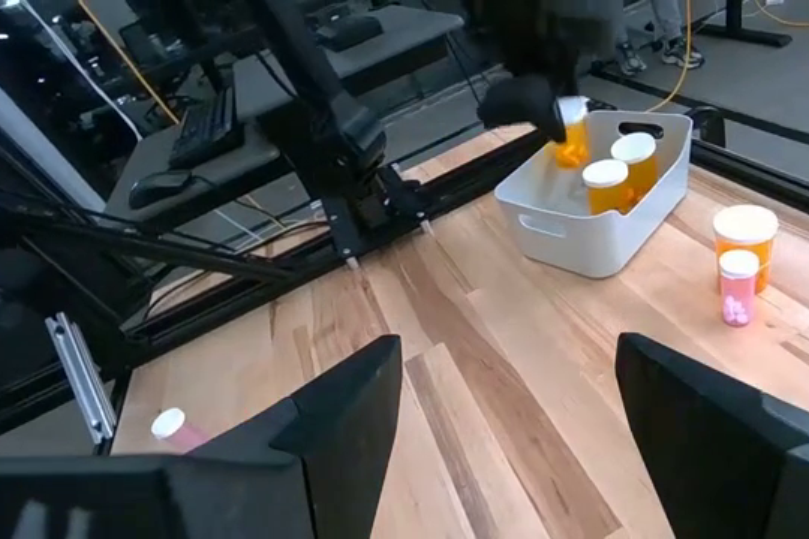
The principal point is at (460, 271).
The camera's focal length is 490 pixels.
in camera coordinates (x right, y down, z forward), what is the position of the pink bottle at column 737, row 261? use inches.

8.0, -0.3, 14.3

